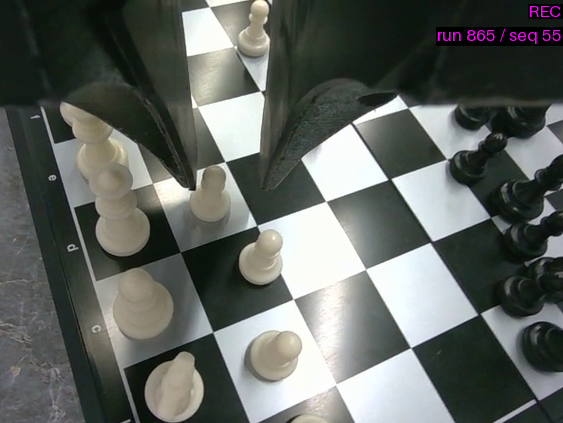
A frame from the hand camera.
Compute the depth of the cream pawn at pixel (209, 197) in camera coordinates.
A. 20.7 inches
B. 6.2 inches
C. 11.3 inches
B. 6.2 inches
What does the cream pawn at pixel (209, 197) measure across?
0.6 inches
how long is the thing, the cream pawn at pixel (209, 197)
0.9 inches
